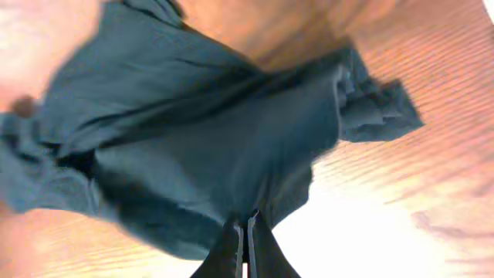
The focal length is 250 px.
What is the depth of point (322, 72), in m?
0.23
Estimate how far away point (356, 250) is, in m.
0.25
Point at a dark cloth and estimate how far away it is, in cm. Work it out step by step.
Location: (174, 138)
Endpoints: (177, 256), (229, 51)
Span in the image = √((229 − 177)² + (256 − 51)²) = 211 px
True span ≈ 25.2 cm
Distance = focal length × true span ÷ span in the image = 250 × 25.2 ÷ 211 = 29.9 cm
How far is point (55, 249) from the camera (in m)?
0.38
